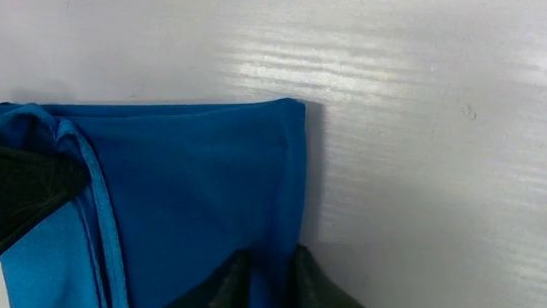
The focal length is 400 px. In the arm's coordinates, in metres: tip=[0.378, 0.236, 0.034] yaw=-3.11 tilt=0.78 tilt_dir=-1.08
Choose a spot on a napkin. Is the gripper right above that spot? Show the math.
Napkin: at (194, 193)
Spot straight below the gripper: (271, 256)
Offset right in the picture ~ -0.030 m
Offset up in the picture ~ 0.022 m
Picture right, in the arm's axes = (cos(yaw), sin(yaw)) = (cos(-3.11), sin(-3.11)) = (-1.000, -0.032)
Picture up, in the arm's axes = (-sin(yaw), cos(yaw)) = (0.032, -1.000)
Move = offset right * picture right + offset up * picture up = -0.030 * (-1.000, -0.032) + 0.022 * (0.032, -1.000) = (0.031, -0.021) m
Target = tip + move = (0.378, 0.236) + (0.031, -0.021) = (0.409, 0.215) m
Length of the move = sqrt(0.031**2 + (-0.021)**2) = 0.037 m
Lined up (within 0.02 m)? 0.037 >= 0.02, so no
